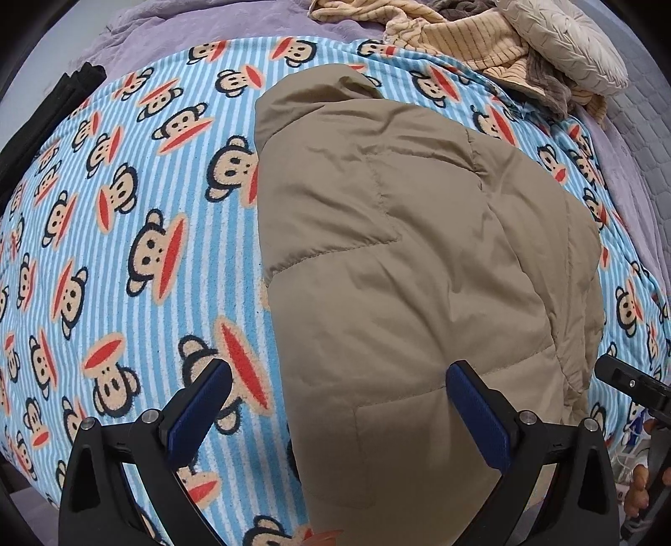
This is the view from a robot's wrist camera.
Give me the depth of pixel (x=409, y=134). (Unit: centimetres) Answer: 12.9 centimetres
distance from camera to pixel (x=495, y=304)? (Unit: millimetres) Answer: 109 millimetres
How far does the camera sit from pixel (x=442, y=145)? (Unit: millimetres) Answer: 129 millimetres
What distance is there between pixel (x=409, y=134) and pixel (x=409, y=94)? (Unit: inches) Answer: 9.7 inches
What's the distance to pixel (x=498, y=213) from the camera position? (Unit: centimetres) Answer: 12.0 centimetres
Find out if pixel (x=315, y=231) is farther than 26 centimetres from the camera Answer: no
